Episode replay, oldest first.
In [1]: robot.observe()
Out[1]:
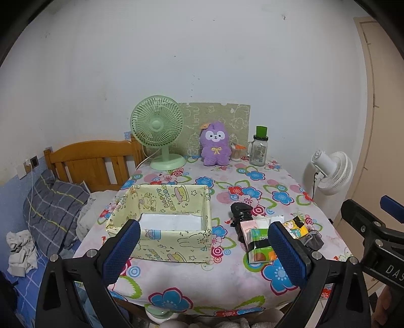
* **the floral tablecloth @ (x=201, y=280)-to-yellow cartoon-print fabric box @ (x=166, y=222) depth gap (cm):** 13
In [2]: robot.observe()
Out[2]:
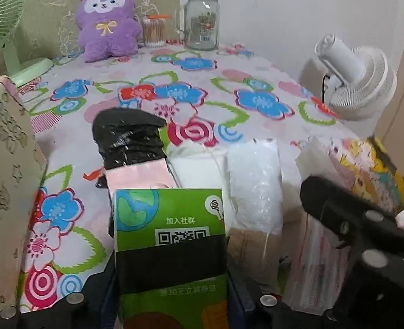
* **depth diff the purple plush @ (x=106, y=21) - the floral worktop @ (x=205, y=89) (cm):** 8
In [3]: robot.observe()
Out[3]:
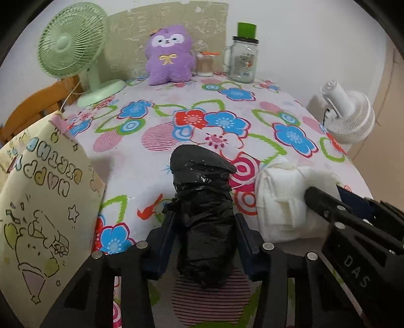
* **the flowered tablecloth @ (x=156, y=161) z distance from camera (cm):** 17
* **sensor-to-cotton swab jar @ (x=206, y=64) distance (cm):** 38
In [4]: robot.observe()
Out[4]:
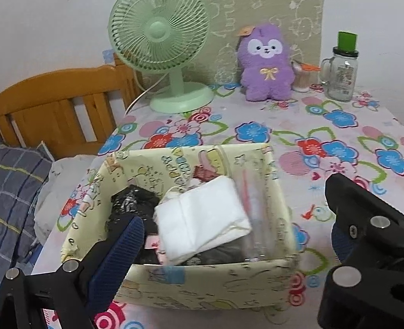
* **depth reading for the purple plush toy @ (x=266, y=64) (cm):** 54
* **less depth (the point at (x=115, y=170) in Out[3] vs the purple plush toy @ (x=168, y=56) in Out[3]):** point at (x=115, y=170) in Out[3]
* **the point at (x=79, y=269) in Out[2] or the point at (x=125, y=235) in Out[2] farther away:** point at (x=79, y=269) in Out[2]
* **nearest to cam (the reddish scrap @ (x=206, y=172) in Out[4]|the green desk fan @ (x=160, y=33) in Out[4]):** reddish scrap
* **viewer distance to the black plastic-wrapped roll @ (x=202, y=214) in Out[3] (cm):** 10
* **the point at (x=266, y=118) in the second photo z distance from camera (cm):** 27
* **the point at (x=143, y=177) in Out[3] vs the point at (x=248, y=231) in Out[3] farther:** point at (x=143, y=177) in Out[3]
